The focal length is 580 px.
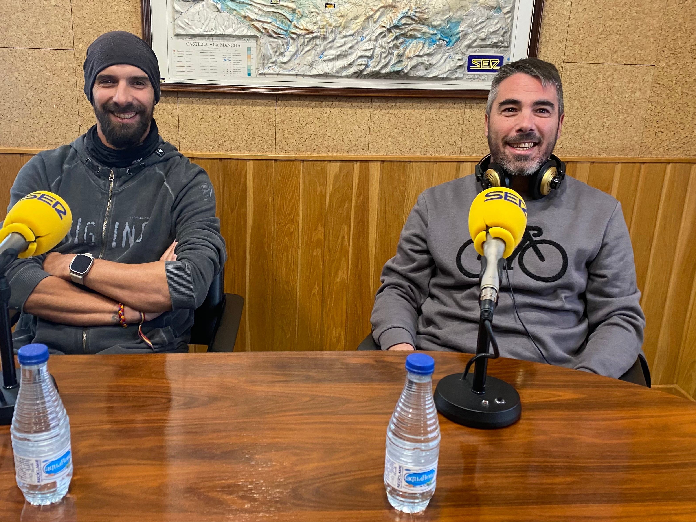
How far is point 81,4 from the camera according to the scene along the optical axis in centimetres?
209

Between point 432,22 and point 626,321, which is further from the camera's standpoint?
point 432,22

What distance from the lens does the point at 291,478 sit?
853 mm

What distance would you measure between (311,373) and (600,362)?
0.79 m

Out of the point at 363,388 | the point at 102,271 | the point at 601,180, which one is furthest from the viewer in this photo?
the point at 601,180

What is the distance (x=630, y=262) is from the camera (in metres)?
1.70

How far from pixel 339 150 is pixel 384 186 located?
0.24 m

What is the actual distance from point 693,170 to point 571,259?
4.13 ft

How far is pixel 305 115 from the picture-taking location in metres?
2.30

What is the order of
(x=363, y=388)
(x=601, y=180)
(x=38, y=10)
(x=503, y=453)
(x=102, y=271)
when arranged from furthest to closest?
1. (x=601, y=180)
2. (x=38, y=10)
3. (x=102, y=271)
4. (x=363, y=388)
5. (x=503, y=453)

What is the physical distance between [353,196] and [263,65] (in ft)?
2.05

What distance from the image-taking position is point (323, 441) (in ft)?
3.09

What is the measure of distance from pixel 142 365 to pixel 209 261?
1.64ft

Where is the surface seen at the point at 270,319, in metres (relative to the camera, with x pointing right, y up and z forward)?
(-0.34, -0.26, 2.53)

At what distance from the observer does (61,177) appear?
5.71 ft

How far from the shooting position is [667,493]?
87cm

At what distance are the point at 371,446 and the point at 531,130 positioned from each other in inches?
45.5

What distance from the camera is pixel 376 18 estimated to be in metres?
2.21

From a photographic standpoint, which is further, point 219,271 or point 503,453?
point 219,271

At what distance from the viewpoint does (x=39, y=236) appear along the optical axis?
0.95 m

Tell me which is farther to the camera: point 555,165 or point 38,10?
point 38,10

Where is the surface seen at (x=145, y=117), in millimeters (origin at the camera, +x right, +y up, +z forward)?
(-641, 456, 1799)

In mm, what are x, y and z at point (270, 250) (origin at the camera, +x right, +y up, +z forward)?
(-330, 44, 2432)
